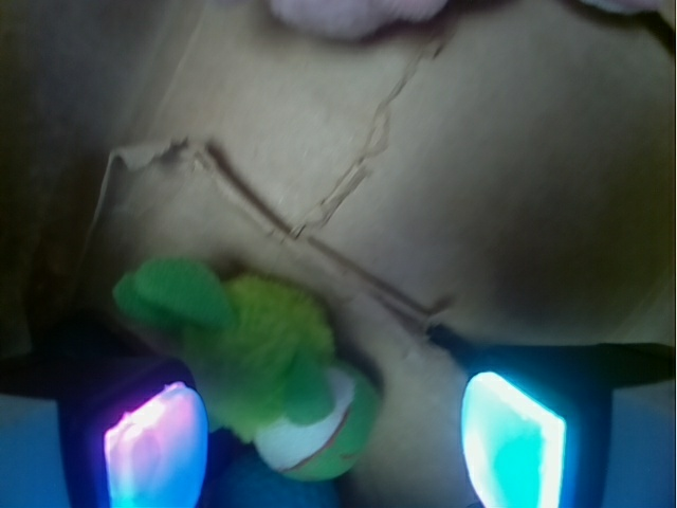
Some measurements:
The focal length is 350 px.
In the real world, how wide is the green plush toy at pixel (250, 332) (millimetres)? About 36 mm
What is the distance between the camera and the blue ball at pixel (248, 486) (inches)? About 4 in
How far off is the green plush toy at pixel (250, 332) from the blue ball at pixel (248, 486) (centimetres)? About 5 cm
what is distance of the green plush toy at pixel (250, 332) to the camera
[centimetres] About 8 cm
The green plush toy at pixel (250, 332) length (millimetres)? About 67 mm
